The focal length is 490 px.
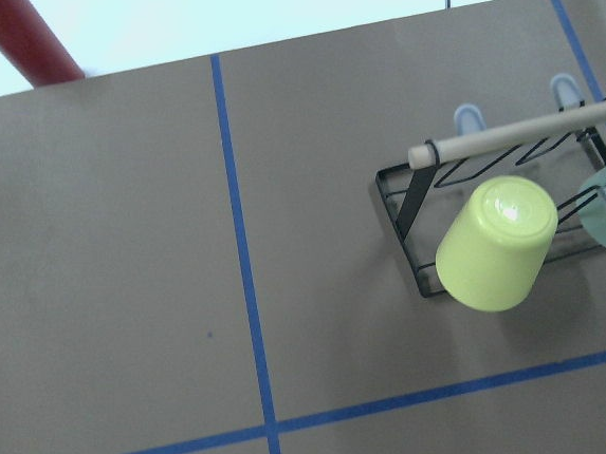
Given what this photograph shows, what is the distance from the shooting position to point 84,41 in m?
0.694

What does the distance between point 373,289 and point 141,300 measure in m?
0.229

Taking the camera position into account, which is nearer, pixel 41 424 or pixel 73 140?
pixel 41 424

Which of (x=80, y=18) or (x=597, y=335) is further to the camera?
(x=80, y=18)

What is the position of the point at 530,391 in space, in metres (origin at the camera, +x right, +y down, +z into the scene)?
(0.205, 0.148, 0.445)

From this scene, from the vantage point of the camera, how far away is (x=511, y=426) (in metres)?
0.437

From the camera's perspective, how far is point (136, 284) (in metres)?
0.490

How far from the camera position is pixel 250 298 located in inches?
18.93

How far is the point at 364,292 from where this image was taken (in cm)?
47.7

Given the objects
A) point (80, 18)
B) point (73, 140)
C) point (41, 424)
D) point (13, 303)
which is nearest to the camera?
point (41, 424)

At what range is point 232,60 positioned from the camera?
56.3 centimetres

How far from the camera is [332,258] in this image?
1.603 ft

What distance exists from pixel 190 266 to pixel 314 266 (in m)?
0.124

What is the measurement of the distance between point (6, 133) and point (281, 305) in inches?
14.46

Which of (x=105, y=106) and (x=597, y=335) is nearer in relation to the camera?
(x=597, y=335)

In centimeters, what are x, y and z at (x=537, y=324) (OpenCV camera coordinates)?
(22.0, 9.2, 46.2)

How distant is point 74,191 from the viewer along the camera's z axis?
0.523 metres

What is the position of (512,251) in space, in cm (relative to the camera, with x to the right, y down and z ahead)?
(13.7, 1.6, 32.3)

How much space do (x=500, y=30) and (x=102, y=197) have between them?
483mm

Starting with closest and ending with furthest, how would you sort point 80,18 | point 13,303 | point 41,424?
point 41,424
point 13,303
point 80,18

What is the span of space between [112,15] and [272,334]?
1.755 ft

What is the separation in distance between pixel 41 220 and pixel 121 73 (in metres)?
0.191

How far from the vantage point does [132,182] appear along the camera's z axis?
52.3 centimetres
